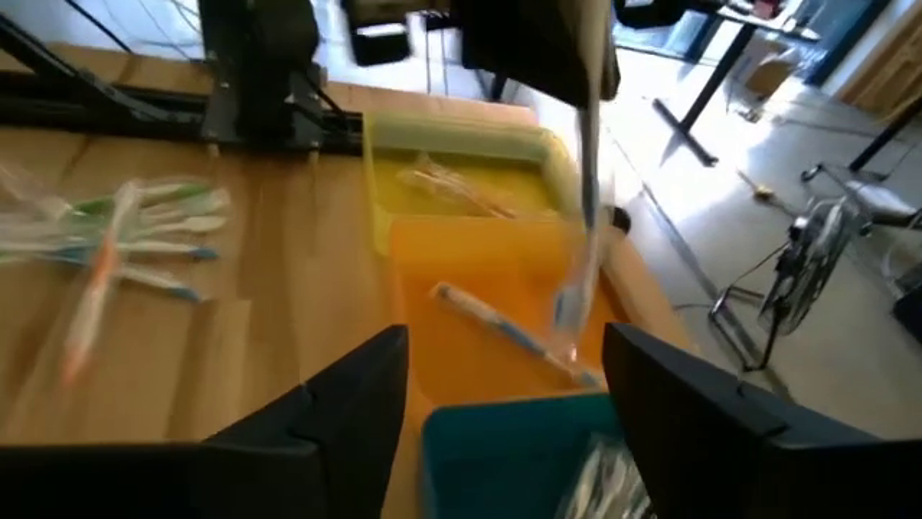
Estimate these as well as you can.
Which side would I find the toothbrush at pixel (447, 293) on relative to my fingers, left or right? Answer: Left.
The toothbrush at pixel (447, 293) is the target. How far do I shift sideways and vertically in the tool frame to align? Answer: Left: 33 mm, then down: 131 mm.
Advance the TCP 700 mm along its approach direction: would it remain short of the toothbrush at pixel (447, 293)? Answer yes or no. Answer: No.
